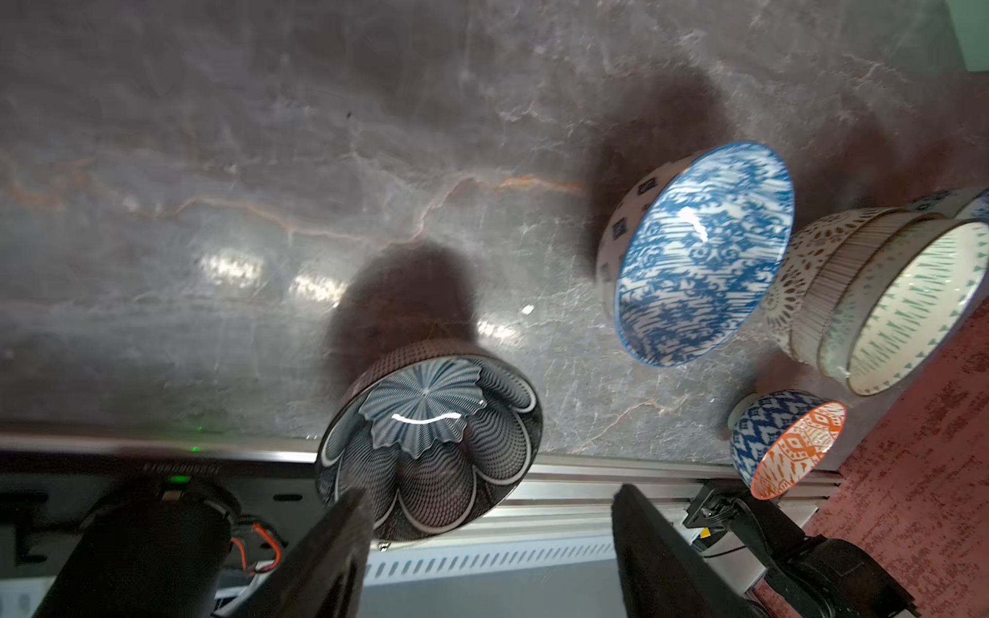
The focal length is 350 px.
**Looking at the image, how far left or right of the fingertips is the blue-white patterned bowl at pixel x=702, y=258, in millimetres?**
141 millimetres to the right

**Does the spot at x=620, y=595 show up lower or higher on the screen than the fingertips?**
lower

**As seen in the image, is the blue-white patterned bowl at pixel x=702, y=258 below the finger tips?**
no

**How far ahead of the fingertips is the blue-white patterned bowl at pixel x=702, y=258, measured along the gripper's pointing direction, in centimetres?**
~15.8 centimetres

